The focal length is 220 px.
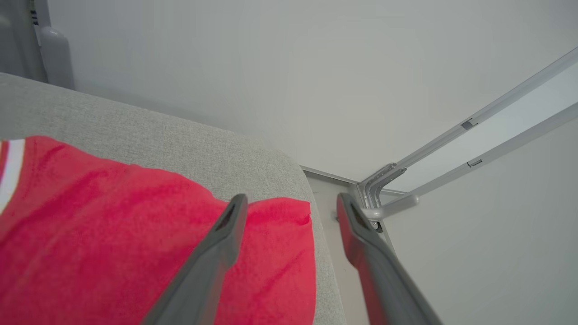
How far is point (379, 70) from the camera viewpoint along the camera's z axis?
0.495 m

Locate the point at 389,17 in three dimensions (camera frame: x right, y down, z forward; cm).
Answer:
(18.9, -30.4, 40.5)

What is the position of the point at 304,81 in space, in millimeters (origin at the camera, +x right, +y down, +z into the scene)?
(35, -224, 503)

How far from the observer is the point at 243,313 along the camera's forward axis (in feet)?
0.505

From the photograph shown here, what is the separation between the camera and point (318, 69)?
18.95 inches

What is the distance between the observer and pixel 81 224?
127 millimetres

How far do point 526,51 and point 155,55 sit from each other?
2.641 ft

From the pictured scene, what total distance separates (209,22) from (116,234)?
15.94 inches

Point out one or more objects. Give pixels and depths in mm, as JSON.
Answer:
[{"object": "plain pale wall", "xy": [271, 67], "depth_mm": 469}, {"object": "red garment", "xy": [113, 234], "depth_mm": 132}]

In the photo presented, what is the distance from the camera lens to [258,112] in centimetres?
56.4

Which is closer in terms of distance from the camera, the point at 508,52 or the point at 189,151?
the point at 189,151

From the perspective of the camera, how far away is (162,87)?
482 millimetres

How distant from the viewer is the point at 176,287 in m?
0.063

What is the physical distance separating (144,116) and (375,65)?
0.462 metres

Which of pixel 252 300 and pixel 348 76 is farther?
pixel 348 76

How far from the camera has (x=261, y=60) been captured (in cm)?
45.6

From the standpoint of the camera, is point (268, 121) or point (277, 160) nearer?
point (277, 160)

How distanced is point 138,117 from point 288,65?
33.7 centimetres
